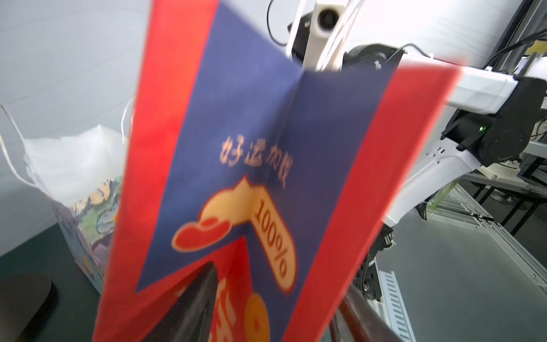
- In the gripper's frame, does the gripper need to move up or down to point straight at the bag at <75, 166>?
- Down
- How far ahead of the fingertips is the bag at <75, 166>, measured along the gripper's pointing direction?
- Approx. 0.237 m
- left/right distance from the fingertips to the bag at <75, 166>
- 0.344 m to the left
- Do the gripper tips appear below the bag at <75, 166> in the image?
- Yes
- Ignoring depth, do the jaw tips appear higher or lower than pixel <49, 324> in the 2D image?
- Higher
